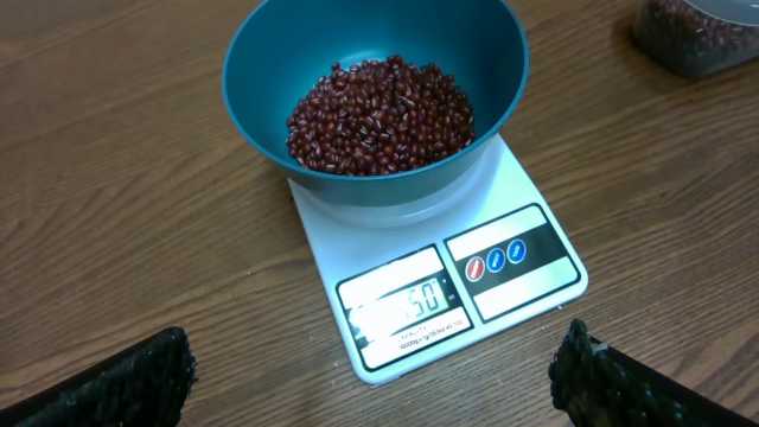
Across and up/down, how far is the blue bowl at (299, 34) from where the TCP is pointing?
The sideways and vertical offset from the gripper's axis to the blue bowl at (299, 34) is 2.2 inches to the left and 2.6 inches up.
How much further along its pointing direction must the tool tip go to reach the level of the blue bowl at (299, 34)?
The blue bowl at (299, 34) lies ahead of the gripper tips, along the gripper axis, by 8.5 inches.
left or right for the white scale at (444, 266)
In the photo, the white scale at (444, 266) is found to the right of the gripper.
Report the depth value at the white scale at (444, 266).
Relative to the camera, the white scale at (444, 266) sits at a depth of 9.3 inches.
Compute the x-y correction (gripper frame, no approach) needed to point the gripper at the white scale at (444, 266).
The in-plane displacement from the gripper axis to the white scale at (444, 266) amounts to 1.5 inches to the right and 2.4 inches down.
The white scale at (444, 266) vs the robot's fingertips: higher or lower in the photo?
In the photo, the white scale at (444, 266) appears higher than the robot's fingertips.
